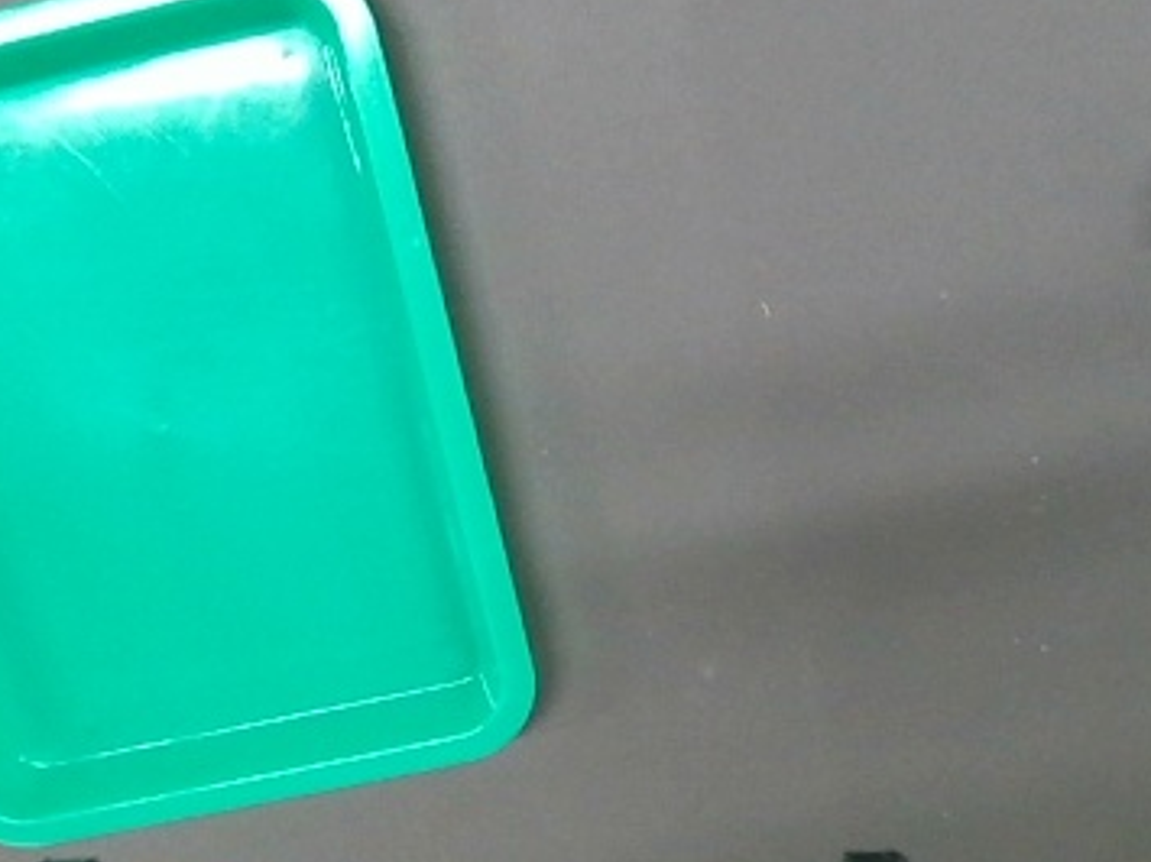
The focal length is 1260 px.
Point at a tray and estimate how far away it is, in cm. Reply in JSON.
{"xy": [82, 257], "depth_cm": 50.5}
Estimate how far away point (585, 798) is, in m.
0.570
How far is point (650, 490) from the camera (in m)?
0.532
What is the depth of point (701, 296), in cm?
51.0
